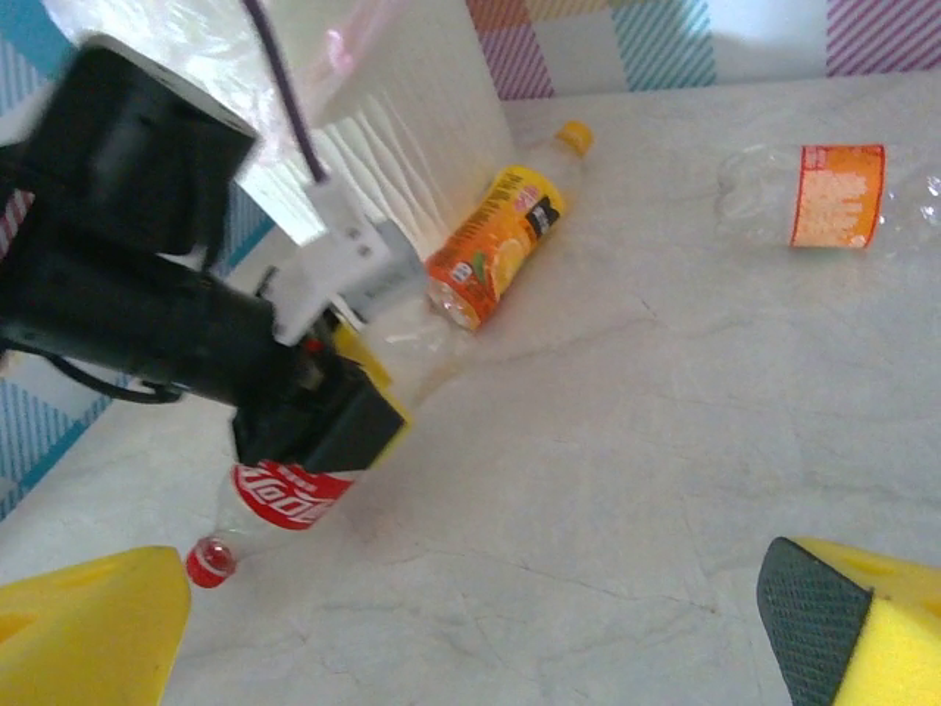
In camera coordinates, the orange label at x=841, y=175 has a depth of 32.3 cm.
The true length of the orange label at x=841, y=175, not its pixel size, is 5.7 cm.
